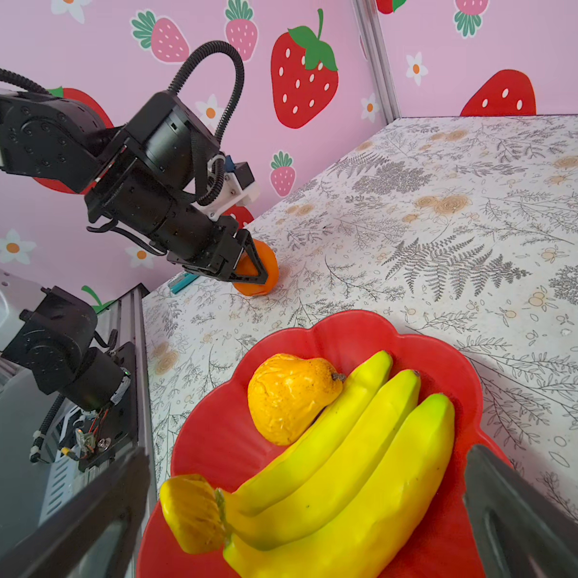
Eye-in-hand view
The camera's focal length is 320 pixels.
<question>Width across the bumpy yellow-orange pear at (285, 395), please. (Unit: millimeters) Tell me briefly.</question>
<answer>Close to 72mm.</answer>
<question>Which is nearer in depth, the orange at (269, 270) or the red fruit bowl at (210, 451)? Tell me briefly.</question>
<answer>Closer: the red fruit bowl</answer>
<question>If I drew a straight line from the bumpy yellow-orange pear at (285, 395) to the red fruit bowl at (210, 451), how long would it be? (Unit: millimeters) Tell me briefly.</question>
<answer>~92mm</answer>
